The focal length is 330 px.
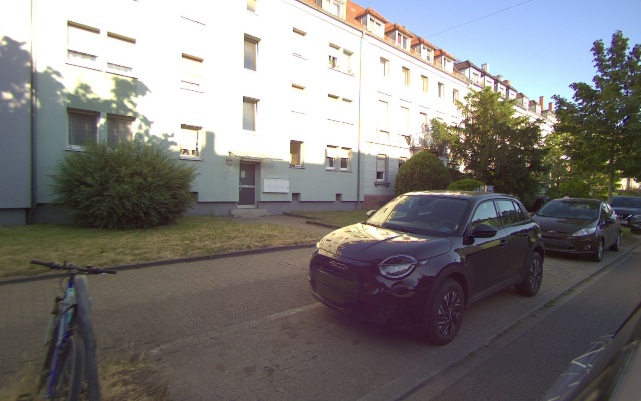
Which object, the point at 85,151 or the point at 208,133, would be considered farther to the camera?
the point at 208,133

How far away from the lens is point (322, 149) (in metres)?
18.2

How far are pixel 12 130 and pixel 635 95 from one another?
18.9 m

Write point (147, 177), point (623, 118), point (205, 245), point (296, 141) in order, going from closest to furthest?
point (205, 245), point (147, 177), point (623, 118), point (296, 141)

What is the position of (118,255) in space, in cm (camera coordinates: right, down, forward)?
(-374, 107, 627)

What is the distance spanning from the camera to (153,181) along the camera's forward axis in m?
9.94

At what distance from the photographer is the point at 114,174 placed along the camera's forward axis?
31.2 ft

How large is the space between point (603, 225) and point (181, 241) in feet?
33.1

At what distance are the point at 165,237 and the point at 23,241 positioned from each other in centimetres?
272

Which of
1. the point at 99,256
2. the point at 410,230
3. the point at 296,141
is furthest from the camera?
the point at 296,141

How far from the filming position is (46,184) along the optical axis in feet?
34.8

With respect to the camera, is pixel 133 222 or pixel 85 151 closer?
pixel 133 222

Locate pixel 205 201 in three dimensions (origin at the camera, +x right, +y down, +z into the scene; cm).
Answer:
(-475, 20, 1418)

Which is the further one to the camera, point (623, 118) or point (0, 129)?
point (623, 118)

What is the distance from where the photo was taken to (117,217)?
9323 mm

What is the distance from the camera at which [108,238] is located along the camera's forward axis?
7.79 metres

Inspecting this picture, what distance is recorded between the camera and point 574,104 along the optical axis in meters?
11.8

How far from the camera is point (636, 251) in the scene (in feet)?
31.3

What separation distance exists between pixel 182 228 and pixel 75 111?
6036 mm

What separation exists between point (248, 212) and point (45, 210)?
7206mm

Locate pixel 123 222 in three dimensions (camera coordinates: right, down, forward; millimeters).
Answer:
(-5389, 677, 9262)

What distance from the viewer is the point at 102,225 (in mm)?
9210

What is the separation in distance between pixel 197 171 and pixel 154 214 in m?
4.38
